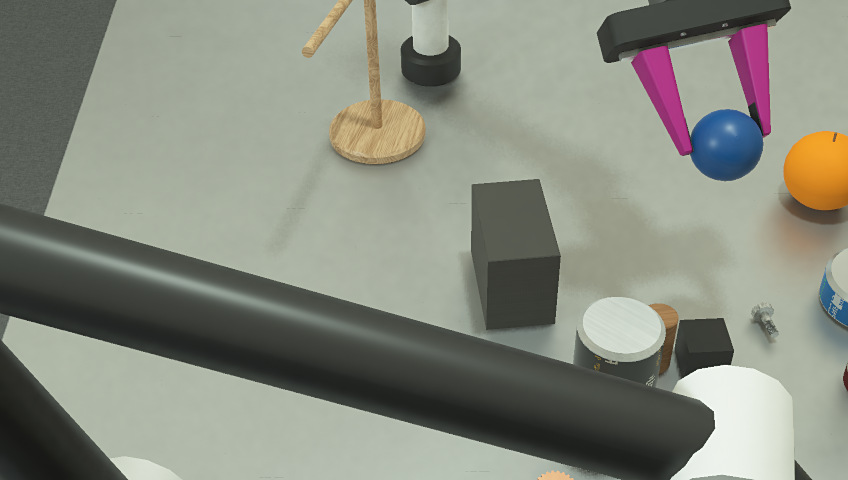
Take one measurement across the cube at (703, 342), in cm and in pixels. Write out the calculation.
Physical size ≈ 4.7 cm
Opposite edges: (675, 351), (729, 336)
Size in the image = √((729 − 675)² + (351 − 336)²) = 56 px
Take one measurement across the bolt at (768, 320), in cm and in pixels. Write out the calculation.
Physical size ≈ 3.1 cm
Opposite edges: (758, 305), (777, 334)
Size in the image = √((777 − 758)² + (334 − 305)²) = 35 px
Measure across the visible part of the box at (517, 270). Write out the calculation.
Physical size ≈ 13.2 cm
Opposite edges: (509, 181), (522, 326)
Size in the image = √((522 − 509)² + (326 − 181)²) = 146 px
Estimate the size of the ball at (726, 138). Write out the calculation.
Physical size ≈ 5.5 cm
Opposite edges: (726, 109), (726, 180)
Size in the image = 180 − 109 = 71 px
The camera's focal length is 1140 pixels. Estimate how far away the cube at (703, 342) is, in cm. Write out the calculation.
Distance = focal length × physical size ÷ size in the image = 1140 × 4.7 ÷ 56 = 95.7 cm
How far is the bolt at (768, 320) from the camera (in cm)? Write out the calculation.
Distance = focal length × physical size ÷ size in the image = 1140 × 3.1 ÷ 35 = 101.0 cm
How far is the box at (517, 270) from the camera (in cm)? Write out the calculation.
Distance = focal length × physical size ÷ size in the image = 1140 × 13.2 ÷ 146 = 103.1 cm
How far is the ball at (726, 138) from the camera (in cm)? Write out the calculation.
Distance = focal length × physical size ÷ size in the image = 1140 × 5.5 ÷ 71 = 88.3 cm
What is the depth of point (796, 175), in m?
1.098
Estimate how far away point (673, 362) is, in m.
0.986
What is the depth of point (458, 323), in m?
1.025
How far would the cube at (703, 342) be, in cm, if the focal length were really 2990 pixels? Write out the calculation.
Distance = focal length × physical size ÷ size in the image = 2990 × 4.7 ÷ 56 = 250.9 cm
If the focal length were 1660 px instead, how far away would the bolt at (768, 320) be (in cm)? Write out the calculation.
Distance = focal length × physical size ÷ size in the image = 1660 × 3.1 ÷ 35 = 147.0 cm
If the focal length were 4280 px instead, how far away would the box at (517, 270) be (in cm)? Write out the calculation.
Distance = focal length × physical size ÷ size in the image = 4280 × 13.2 ÷ 146 = 387.0 cm
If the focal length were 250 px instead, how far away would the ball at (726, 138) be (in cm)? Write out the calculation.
Distance = focal length × physical size ÷ size in the image = 250 × 5.5 ÷ 71 = 19.4 cm
